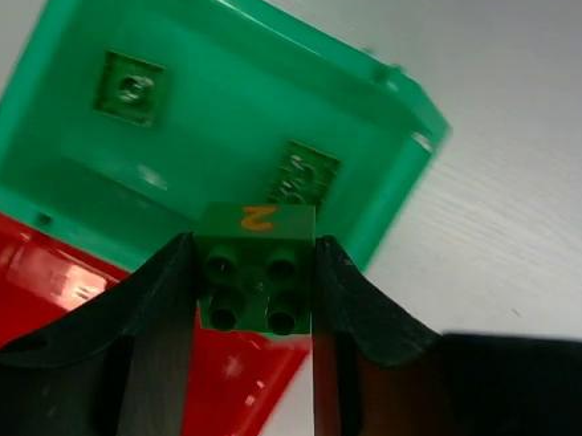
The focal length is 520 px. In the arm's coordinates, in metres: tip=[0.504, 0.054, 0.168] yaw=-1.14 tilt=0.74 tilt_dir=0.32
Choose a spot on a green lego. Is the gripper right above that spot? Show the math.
Green lego: at (256, 247)
Where the gripper would land: (248, 247)
Error right in the image ≈ 0.001 m
Error up in the image ≈ 0.005 m
Image right, in the arm's axes = (cos(yaw), sin(yaw)) = (cos(-1.14), sin(-1.14)) = (0.418, -0.909)
Image up, in the arm's axes = (-sin(yaw), cos(yaw)) = (0.909, 0.418)
Move = error right * image right + error up * image up = 0.001 * (0.418, -0.909) + 0.005 * (0.909, 0.418) = (0.005, 0.001) m
Goal = tip + move = (0.504, 0.054) + (0.005, 0.001) = (0.509, 0.055) m
Length of the move = sqrt(0.005^2 + 0.001^2) = 0.005 m
Lined up (within 0.02 m)? 0.005 < 0.02, so yes
